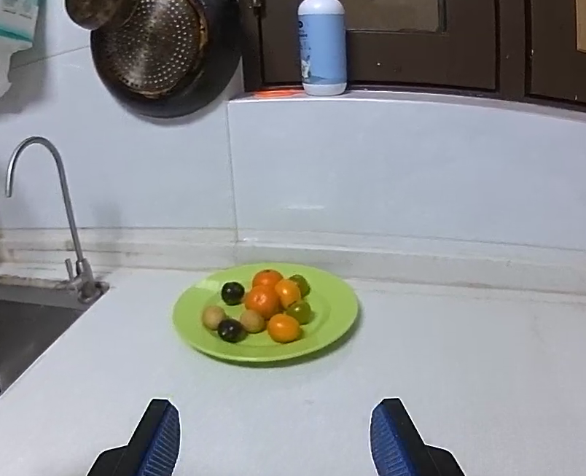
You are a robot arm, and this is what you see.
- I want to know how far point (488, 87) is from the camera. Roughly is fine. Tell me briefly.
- About 569 millimetres.
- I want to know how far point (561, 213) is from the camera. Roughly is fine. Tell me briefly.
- About 546 millimetres.
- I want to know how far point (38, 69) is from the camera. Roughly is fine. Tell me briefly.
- About 609 millimetres.
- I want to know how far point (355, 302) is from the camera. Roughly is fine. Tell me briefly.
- About 529 millimetres.
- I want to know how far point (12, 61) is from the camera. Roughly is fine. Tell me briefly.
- About 610 millimetres.
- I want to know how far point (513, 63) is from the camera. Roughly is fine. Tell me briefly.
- About 547 millimetres.
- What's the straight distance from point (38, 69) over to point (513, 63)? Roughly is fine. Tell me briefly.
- About 717 millimetres, straight-line.
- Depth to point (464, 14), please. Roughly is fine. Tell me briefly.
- 538 millimetres from the camera.
